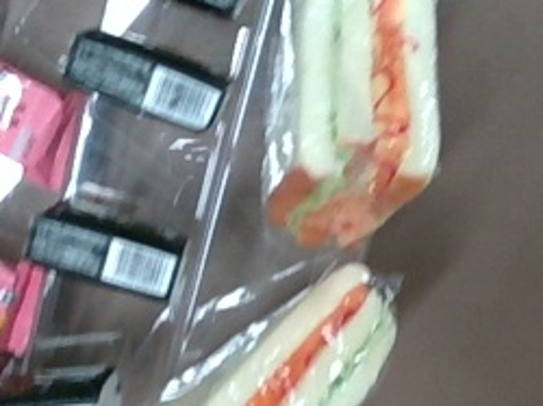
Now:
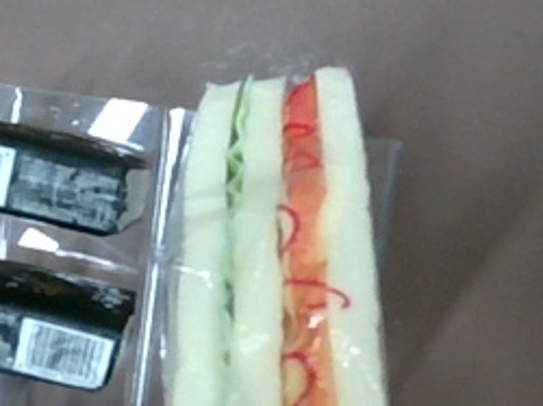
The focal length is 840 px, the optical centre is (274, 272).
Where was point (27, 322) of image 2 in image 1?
[157, 71]
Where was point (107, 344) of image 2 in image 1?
[215, 95]
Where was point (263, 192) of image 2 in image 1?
out of view
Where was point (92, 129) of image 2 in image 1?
out of view
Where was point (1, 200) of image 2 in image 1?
out of view
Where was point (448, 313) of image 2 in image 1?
[450, 148]
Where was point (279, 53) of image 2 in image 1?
out of view
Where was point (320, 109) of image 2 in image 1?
out of view
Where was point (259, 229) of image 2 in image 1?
out of view
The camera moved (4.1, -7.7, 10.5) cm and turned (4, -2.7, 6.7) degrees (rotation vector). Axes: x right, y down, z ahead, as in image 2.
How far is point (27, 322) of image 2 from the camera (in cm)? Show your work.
Same point in image 1: (157, 71)
Lens distortion: small
With the camera's turn undone = (157, 71) rotated by (-4, 2.7, -6.7) degrees = (180, 145)
Shift in y = 145 - 322 = -177 px
Pixels from centre = 145 - 272 = -127 px
Depth = (focal length · move down - pixels from centre · move ahead) / shift = (840 · (-7.7) - (-127) · 10.5) / (-177) = (-6468 - (-1333.5)) / (-177) = -5134.5 / (-177) = 29.0 cm
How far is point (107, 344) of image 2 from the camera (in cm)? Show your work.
Same point in image 1: (215, 95)
Lens distortion: small
With the camera's turn undone = (215, 95) rotated by (-4, 2.7, -6.7) degrees = (239, 161)
Shift in y = 161 - 344 = -183 px
Pixels from centre = 161 - 272 = -111 px
Depth = (focal length · move down - pixels from centre · move ahead) / shift = (840 · (-7.7) - (-111) · 10.5) / (-183) = (-6468 - (-1165.5)) / (-183) = -5302.5 / (-183) = 29.0 cm
